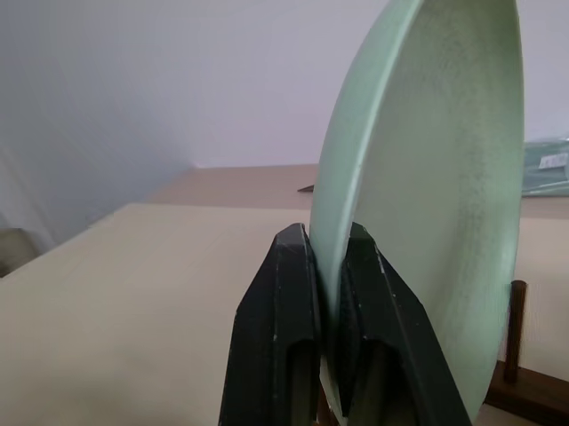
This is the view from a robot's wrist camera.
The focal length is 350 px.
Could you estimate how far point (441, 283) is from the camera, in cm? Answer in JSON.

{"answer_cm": 18.5}

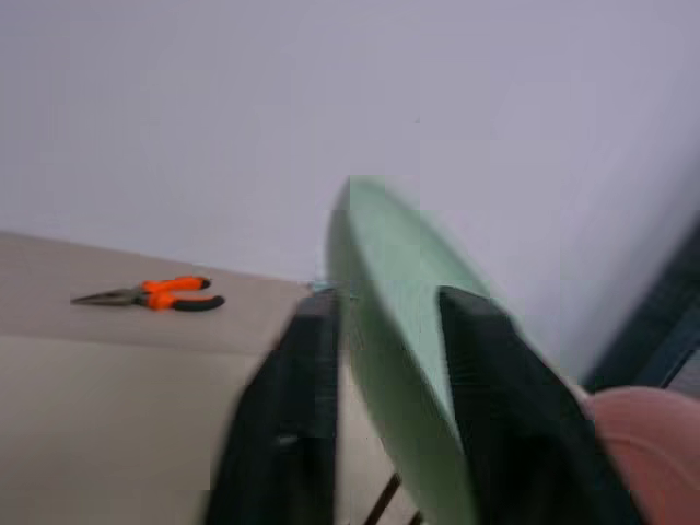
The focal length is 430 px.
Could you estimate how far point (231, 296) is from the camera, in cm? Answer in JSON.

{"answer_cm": 55.3}

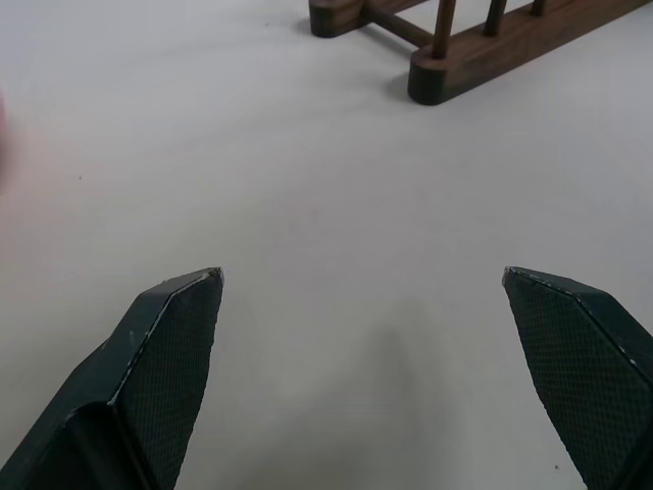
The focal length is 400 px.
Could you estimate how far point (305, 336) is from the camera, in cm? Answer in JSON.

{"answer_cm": 12.3}

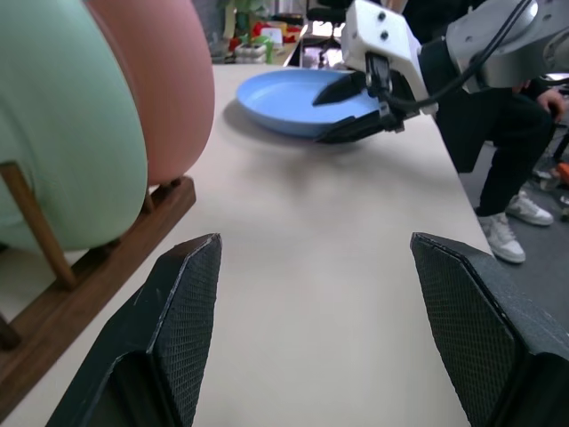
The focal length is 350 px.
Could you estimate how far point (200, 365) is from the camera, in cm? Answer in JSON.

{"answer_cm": 7.9}

